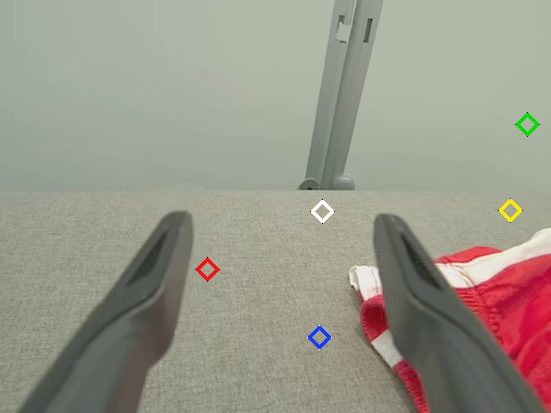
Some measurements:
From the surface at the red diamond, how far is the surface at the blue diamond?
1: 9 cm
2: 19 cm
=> 1: 9 cm
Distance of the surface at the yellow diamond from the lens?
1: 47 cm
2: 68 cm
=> 1: 47 cm
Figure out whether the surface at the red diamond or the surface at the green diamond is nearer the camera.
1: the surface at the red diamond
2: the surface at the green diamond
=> 1: the surface at the red diamond
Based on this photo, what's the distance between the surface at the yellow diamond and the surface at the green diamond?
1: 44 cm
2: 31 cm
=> 1: 44 cm
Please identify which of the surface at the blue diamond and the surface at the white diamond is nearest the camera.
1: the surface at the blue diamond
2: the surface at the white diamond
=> 1: the surface at the blue diamond
